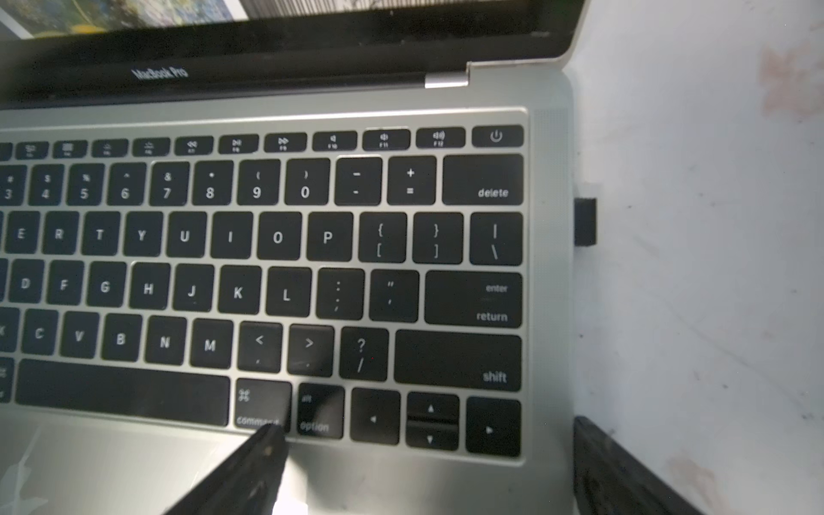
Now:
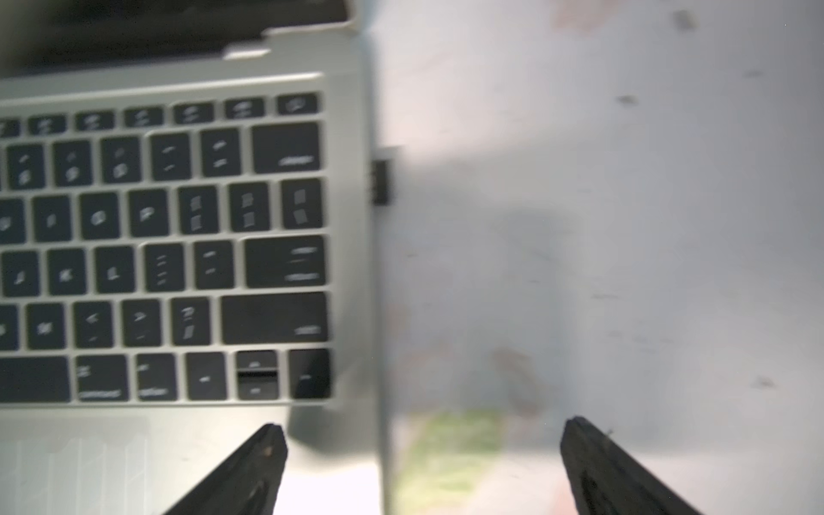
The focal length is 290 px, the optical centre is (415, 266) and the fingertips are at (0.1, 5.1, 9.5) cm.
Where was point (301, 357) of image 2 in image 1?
[485, 406]
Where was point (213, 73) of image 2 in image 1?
[408, 102]
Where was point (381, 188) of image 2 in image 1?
[582, 230]
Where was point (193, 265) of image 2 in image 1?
[370, 294]
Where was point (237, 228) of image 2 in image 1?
[422, 260]
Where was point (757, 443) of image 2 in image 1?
out of view
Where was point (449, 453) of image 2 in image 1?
out of view
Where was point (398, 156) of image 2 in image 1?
[600, 197]
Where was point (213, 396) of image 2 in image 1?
[379, 439]
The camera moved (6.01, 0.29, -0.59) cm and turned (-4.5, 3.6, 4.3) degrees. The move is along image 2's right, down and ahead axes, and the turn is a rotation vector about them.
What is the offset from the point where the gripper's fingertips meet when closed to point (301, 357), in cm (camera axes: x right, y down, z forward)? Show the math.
In image 1: (485, 406)
Lens distortion: small
Corrected for the turn = (485, 406) rotated by (4.5, -3.6, -4.3) degrees = (473, 373)
Parallax in x = 473 - 301 = 172 px
Pixels from centre = 473 - 415 = 58 px
Depth = (focal length × move right - pixels from centre × move ahead) / parallax = (290 × 6.01 - 58 × (-0.59)) / 172 = (1742.9 - (-34.22)) / 172 = 1777.12 / 172 = 10.3 cm
Right of the camera ≈ -4.1 cm
Down from the camera ≈ 3.0 cm
From the fingertips = (right, down, depth) - fingertips = (-4.1, 3.0, 10.3) - (0.1, 5.1, 9.5) = (-4.2, -2.1, 0.8) cm
Would the fingertips close on that exact spot? no
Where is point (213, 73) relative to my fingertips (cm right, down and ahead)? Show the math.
In image 1: (408, 102)
Lens distortion: small
Corrected for the turn = (408, 102) rotated by (4.5, -3.6, -4.3) degrees = (375, 71)
Parallax in x = 375 - 213 = 162 px
Pixels from centre = 375 - 415 = -40 px
Depth = (focal length × move right - pixels from centre × move ahead) / parallax = (290 × 6.01 - (-40) × (-0.59)) / 162 = (1742.9 - 23.6) / 162 = 1719.3 / 162 = 10.6 cm
Right of the camera ≈ -7.4 cm
Down from the camera ≈ -6.6 cm
From the fingertips = (right, down, depth) - fingertips = (-7.4, -6.6, 10.6) - (0.1, 5.1, 9.5) = (-7.5, -11.7, 1.1) cm
Would the fingertips close on that exact spot? no
